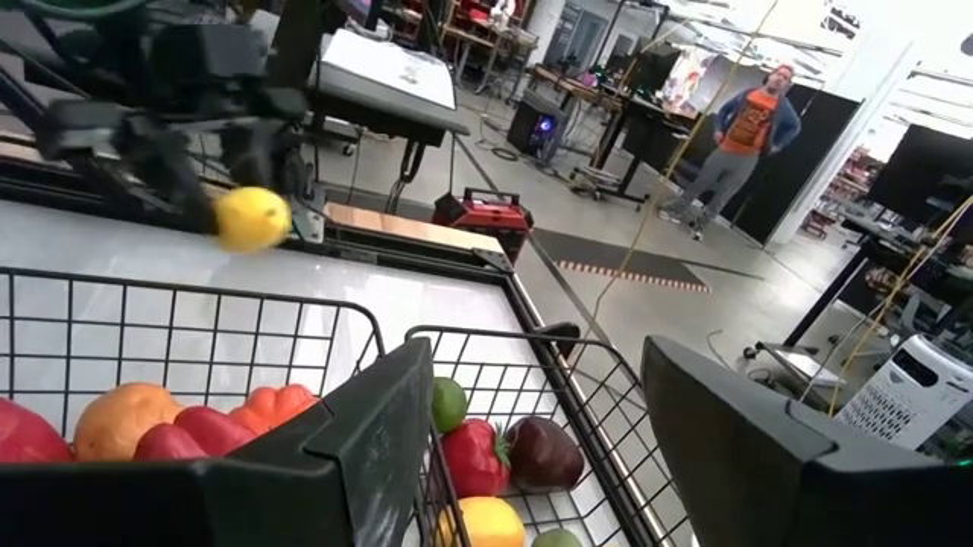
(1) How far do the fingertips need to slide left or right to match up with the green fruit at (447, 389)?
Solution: 53 millimetres to the left
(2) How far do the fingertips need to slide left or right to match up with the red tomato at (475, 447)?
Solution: 27 millimetres to the left
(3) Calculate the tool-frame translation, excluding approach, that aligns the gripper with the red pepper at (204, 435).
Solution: 185 millimetres to the left, then 137 millimetres down
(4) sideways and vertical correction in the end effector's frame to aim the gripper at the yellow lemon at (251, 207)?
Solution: 196 millimetres to the left, then 27 millimetres down
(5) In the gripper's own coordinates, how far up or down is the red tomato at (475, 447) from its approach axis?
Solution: 223 millimetres down
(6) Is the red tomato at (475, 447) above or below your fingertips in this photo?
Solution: below
